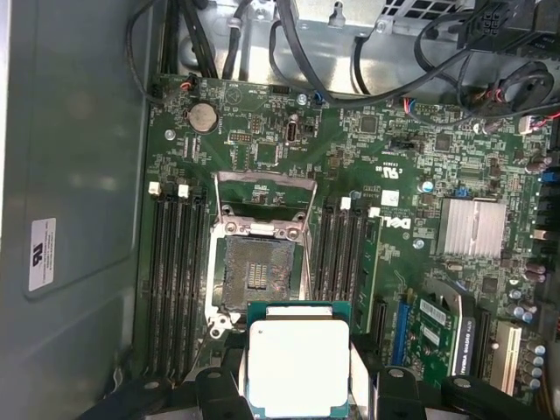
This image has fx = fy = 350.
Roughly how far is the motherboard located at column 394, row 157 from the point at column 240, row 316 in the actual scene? 170 mm
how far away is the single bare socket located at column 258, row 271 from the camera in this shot 263 mm
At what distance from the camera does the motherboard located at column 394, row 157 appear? 264 mm
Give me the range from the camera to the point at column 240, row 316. 265 mm
